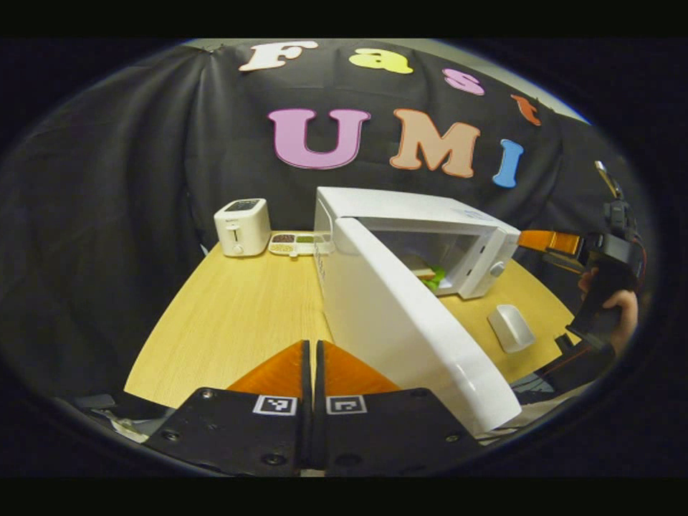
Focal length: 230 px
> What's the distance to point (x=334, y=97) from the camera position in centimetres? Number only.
55.5
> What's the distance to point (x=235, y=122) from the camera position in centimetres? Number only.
56.6
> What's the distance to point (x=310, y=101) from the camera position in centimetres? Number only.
55.8
